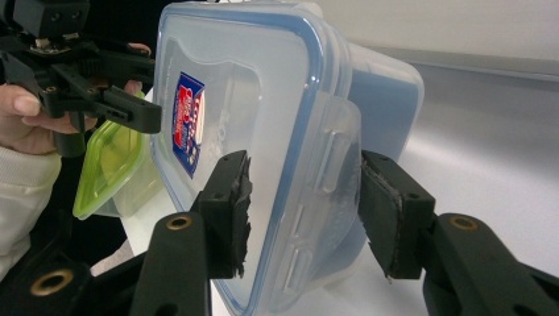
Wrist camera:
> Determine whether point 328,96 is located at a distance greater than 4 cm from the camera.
Yes
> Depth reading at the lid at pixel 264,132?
About 11.1 cm
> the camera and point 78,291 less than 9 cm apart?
Yes
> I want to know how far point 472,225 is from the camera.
About 6.6 cm
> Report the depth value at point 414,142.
About 16.9 cm
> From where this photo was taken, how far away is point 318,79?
About 7.9 cm
